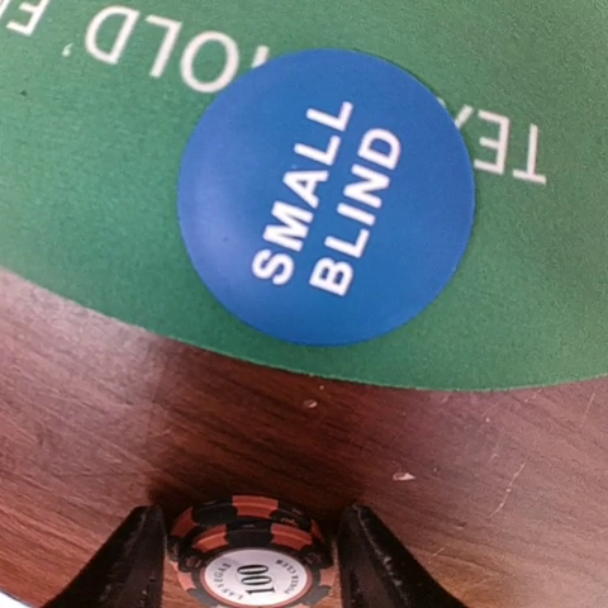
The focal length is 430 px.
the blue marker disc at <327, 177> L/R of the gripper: right
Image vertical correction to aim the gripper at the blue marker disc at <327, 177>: up
